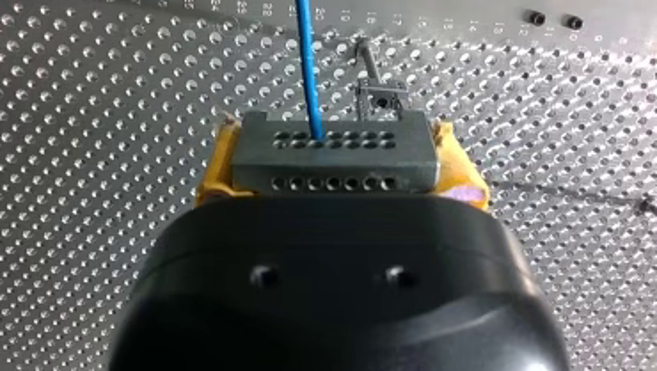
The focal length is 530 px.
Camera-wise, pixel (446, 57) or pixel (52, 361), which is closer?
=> pixel (446, 57)
